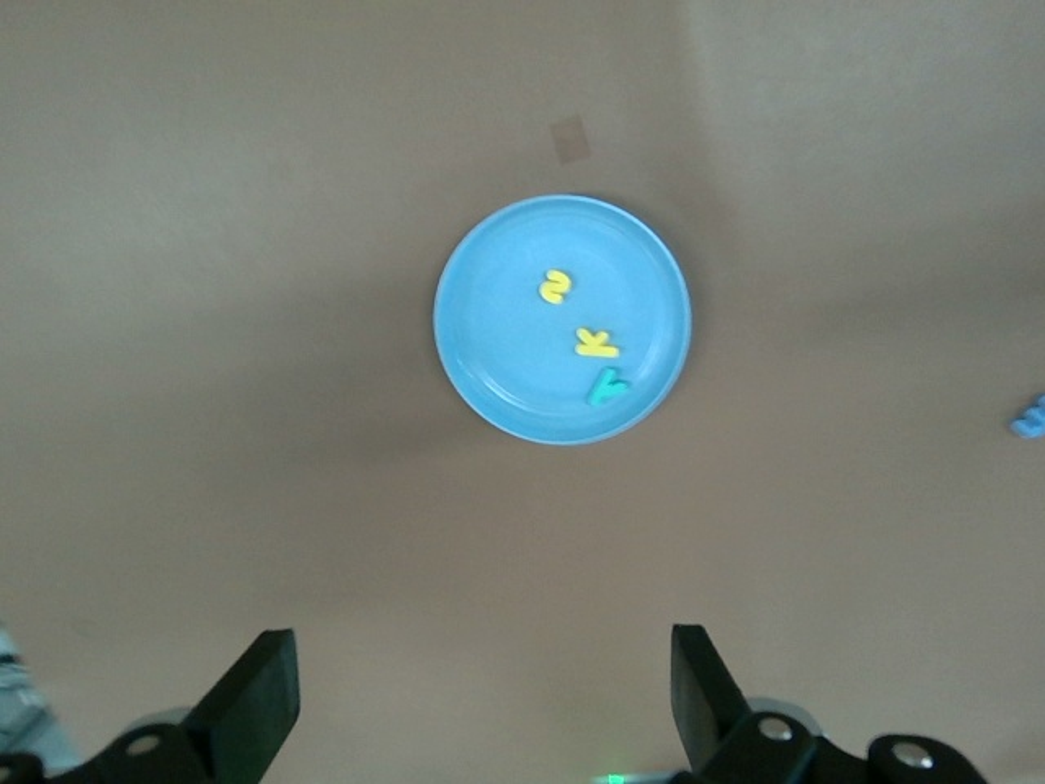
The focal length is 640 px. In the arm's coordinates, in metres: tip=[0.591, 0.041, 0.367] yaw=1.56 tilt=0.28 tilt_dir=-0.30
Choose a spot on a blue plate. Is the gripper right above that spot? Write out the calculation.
Blue plate: at (564, 301)
Spot straight below the gripper: (549, 315)
Error right in the image: about 0.011 m
Error up in the image: about 0.011 m
Image right, in the arm's axes = (cos(yaw), sin(yaw)) = (cos(1.56), sin(1.56)) = (0.011, 1.000)
Image up, in the arm's axes = (-sin(yaw), cos(yaw)) = (-1.000, 0.011)
Move = error right * image right + error up * image up = 0.011 * (0.011, 1.000) + 0.011 * (-1.000, 0.011) = (-0.011, 0.011) m
New position = tip + move = (0.591, 0.041) + (-0.011, 0.011) = (0.580, 0.052) m
Distance to move = sqrt((-0.011)^2 + 0.011^2) = 0.016 m
Lined up (within 0.02 m)? 0.016 < 0.02, so yes
